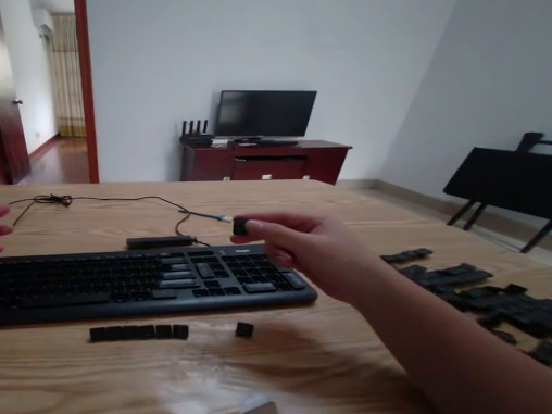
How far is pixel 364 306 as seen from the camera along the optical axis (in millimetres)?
315

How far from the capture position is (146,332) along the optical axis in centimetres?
30.1

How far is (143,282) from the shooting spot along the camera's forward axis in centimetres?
37.0

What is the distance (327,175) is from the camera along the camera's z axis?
112.43 inches

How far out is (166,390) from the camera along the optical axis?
24.9 centimetres

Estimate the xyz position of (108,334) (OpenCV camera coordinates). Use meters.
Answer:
(-0.154, 0.164, 0.284)

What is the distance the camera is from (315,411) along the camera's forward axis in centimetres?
27.7

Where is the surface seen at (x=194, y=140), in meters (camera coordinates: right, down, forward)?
(-0.578, -0.649, 2.493)

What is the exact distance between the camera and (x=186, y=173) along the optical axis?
8.546 feet

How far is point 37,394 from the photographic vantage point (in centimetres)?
20.6

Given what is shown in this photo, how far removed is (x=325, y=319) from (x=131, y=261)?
0.24m

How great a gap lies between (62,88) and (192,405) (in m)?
6.39

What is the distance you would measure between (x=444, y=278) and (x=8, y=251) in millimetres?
598

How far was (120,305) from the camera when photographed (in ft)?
1.07

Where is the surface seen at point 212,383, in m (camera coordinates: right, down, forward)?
(-0.048, 0.196, 0.271)
